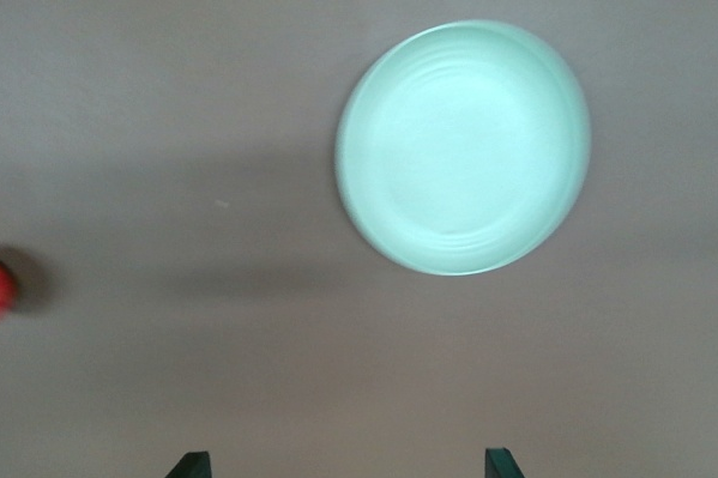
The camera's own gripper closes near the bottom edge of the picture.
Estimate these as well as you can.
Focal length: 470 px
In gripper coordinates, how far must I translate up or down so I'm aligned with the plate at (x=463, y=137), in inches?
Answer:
Move the gripper 6.7 inches up.
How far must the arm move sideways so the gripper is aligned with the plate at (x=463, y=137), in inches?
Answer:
I'd say 3.7 inches right.
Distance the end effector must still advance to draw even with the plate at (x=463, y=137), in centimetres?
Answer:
29.5 centimetres from the fingertips.
